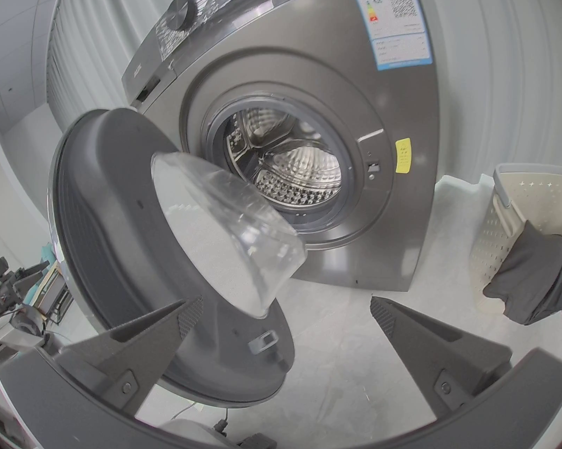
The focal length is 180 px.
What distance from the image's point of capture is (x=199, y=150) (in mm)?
374

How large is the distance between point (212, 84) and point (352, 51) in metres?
0.222

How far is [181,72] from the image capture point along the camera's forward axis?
22.9cm

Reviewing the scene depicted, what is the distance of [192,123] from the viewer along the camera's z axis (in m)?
0.321

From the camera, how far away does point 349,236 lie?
396 millimetres

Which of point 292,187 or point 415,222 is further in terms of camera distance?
point 292,187

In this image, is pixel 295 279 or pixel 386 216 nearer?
pixel 386 216

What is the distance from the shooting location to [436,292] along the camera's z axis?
17.84 inches

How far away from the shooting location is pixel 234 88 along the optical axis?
0.786 ft

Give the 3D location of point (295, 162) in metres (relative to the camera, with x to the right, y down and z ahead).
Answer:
(0.051, -0.224, 0.631)

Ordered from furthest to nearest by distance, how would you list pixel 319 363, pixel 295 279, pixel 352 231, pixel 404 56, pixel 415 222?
1. pixel 295 279
2. pixel 319 363
3. pixel 352 231
4. pixel 415 222
5. pixel 404 56

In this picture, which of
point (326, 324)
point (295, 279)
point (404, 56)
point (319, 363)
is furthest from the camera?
point (295, 279)

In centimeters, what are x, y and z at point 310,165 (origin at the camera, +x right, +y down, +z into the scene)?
(10.2, -20.4, 60.8)

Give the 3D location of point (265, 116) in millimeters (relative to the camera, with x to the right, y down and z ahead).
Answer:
(-54, -362, 553)

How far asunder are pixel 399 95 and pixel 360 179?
145 millimetres

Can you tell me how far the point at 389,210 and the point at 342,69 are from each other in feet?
0.793

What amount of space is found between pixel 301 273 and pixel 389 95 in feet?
1.896

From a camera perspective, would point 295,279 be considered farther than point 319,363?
Yes

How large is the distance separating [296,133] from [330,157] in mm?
141

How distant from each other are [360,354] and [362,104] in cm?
59.9

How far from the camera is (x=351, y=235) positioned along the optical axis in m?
0.392

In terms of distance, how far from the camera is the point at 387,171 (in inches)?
9.82

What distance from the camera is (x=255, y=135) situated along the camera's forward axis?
0.629m
